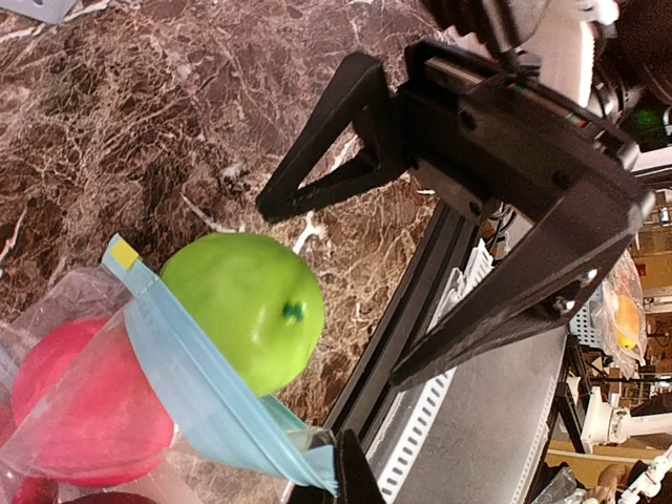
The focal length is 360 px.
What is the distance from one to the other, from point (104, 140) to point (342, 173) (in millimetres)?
143

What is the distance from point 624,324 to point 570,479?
1.298ft

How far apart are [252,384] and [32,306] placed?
130 millimetres

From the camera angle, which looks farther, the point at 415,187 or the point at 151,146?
the point at 415,187

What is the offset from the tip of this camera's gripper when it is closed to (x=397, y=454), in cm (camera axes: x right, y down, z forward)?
(6.2, 13.0, 20.0)

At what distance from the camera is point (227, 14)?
236 mm

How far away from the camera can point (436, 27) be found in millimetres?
442

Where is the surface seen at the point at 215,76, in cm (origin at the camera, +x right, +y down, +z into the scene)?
(-7.9, -12.6, 22.7)

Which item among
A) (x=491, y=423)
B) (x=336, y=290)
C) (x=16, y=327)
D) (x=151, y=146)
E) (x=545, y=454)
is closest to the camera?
(x=16, y=327)

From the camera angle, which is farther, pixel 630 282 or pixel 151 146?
pixel 630 282

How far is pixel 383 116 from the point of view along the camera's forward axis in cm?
14.8

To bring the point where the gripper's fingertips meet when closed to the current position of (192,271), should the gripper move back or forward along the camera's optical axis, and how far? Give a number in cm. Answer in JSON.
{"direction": "forward", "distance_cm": 4.2}

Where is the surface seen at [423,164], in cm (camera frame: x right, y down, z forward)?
(4.5, -4.2, 16.1)

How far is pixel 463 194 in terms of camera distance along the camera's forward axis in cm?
14.7

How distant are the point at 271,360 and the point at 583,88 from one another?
16.1cm

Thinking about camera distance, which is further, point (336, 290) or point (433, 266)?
point (433, 266)

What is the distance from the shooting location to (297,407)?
23.8 centimetres

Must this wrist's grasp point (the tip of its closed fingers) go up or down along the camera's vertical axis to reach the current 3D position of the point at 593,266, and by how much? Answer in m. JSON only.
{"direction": "up", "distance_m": 0.051}

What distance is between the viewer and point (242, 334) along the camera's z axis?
12.7 cm

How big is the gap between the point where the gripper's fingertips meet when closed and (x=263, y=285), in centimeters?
6.6

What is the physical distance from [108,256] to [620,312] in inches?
30.69

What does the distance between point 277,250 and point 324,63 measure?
0.733 feet

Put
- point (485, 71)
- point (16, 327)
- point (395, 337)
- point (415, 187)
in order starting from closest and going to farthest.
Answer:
point (485, 71) < point (16, 327) < point (395, 337) < point (415, 187)

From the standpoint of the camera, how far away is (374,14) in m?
0.35

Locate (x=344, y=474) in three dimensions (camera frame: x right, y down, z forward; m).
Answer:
(0.004, 0.048, 0.068)

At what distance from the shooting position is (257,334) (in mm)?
130

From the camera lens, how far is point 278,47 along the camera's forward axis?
0.26 m
